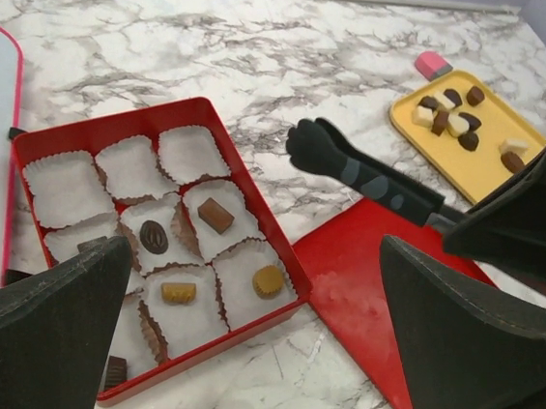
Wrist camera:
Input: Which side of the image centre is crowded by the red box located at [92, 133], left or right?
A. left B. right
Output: A
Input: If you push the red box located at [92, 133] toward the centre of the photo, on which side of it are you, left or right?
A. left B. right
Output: A
